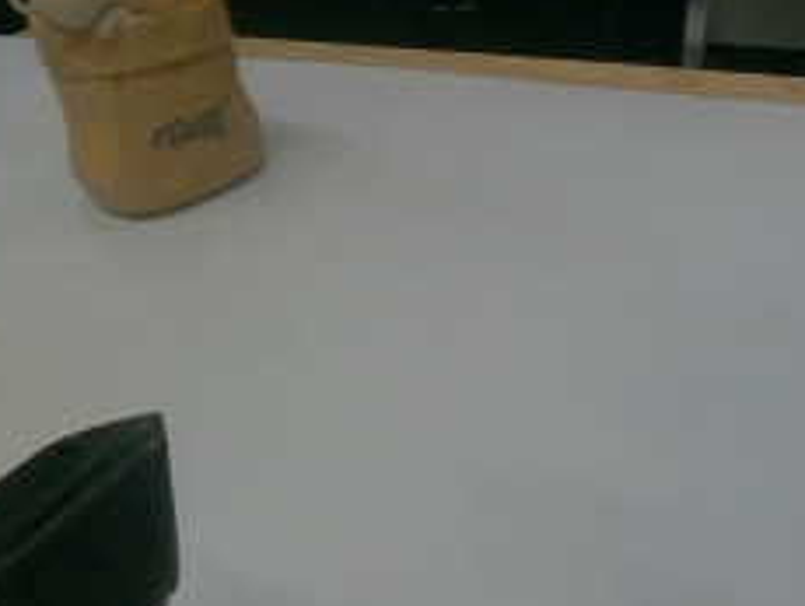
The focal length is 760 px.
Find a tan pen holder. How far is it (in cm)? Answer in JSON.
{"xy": [155, 106], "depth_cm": 30.8}
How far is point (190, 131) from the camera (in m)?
0.320
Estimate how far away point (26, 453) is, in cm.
22.4
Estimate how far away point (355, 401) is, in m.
0.231
